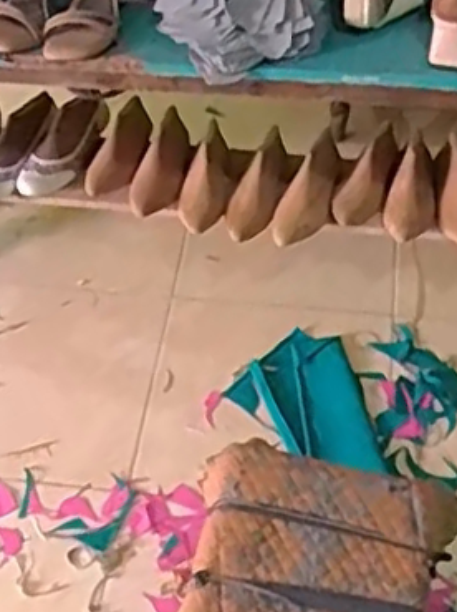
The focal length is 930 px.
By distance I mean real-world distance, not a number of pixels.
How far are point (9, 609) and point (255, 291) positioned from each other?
70.9 centimetres

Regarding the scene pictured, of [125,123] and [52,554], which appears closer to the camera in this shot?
[52,554]

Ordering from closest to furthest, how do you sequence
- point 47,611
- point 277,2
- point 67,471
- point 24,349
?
1. point 277,2
2. point 47,611
3. point 67,471
4. point 24,349

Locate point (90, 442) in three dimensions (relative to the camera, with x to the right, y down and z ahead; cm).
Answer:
(-23.2, 22.8, 155.2)

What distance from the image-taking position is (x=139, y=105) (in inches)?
63.49

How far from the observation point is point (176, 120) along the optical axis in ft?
5.27

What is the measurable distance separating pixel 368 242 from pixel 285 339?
0.846 feet

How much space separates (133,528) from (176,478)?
0.11m

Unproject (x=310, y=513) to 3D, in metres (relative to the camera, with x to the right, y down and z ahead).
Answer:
(0.099, 0.252, 1.135)

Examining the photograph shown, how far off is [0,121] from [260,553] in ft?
3.10

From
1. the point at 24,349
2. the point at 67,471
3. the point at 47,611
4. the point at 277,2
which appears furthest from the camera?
the point at 24,349

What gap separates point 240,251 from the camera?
5.863 ft

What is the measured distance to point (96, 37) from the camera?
117.6cm

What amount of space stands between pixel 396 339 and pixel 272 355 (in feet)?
0.74

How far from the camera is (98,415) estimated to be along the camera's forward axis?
5.176ft

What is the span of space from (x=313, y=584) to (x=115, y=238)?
920mm

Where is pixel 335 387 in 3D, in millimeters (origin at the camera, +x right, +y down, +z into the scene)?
(183, 139, 1599)

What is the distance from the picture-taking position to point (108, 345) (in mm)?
1690

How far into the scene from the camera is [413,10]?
1.19 m

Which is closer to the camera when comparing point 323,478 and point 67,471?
point 323,478

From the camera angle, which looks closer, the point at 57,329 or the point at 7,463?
the point at 7,463

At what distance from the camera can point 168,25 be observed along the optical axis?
1141 mm

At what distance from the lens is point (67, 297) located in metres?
1.74
